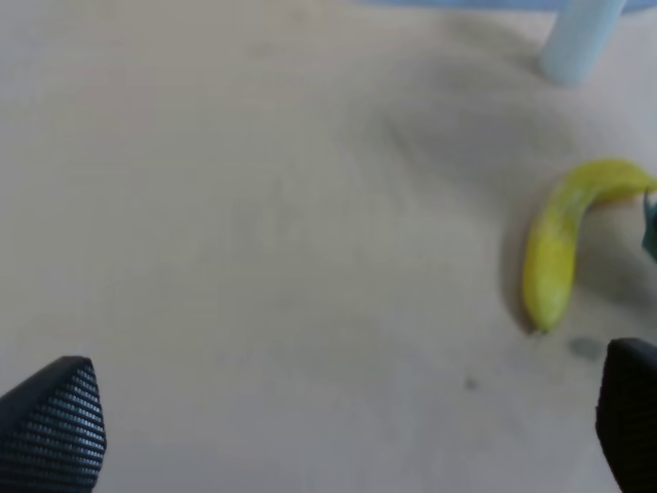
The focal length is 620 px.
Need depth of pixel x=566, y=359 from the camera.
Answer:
I'd say 442 mm.
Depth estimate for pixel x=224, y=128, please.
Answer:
Estimated at 523 mm.
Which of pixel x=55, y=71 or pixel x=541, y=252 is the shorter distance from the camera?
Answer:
The nearer one is pixel x=541, y=252.
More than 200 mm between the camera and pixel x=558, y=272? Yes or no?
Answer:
yes
